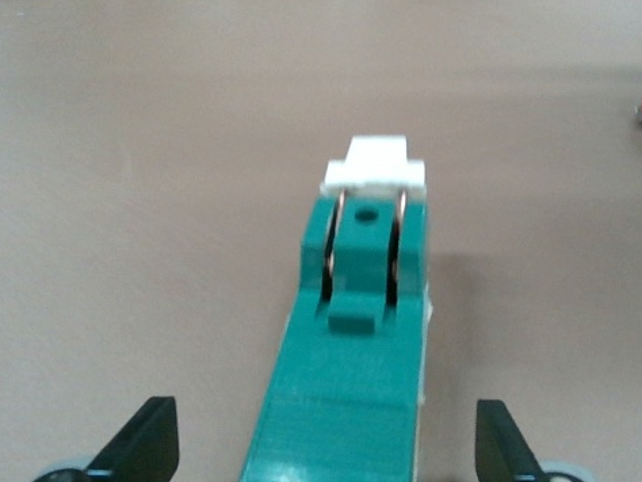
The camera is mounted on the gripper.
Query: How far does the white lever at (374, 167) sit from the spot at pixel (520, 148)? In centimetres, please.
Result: 13.7
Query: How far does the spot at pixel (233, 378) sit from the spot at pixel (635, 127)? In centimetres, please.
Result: 27.7
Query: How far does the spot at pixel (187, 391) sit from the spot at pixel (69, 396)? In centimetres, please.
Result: 4.2
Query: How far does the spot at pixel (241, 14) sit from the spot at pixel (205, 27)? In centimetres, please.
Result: 4.6
